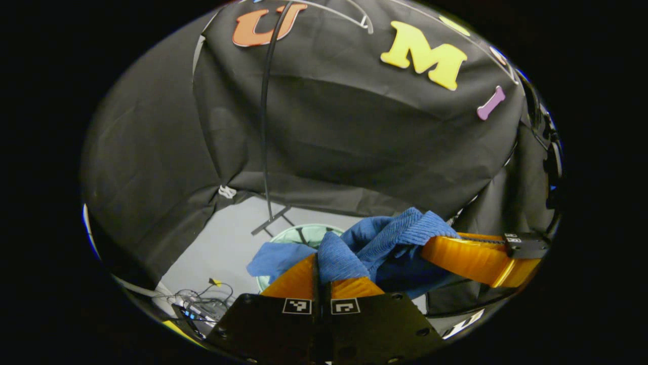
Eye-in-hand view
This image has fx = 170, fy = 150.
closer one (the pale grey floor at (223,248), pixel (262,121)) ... pixel (262,121)
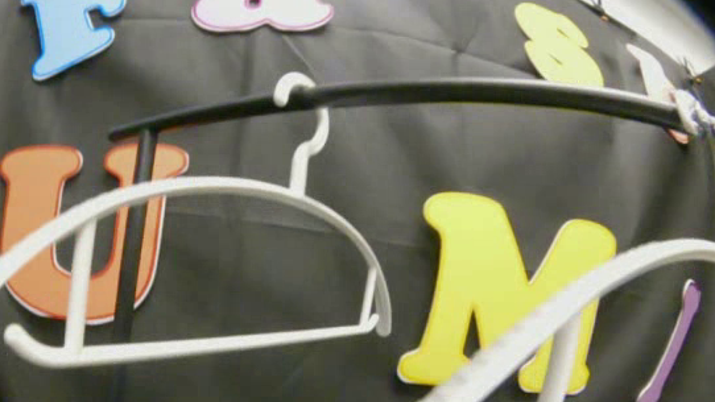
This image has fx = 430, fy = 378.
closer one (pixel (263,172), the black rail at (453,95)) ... black rail at (453,95)
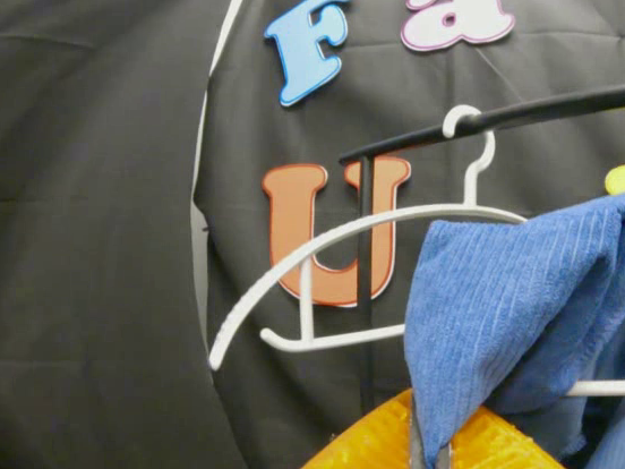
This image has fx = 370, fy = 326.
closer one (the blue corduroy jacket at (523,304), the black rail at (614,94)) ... blue corduroy jacket
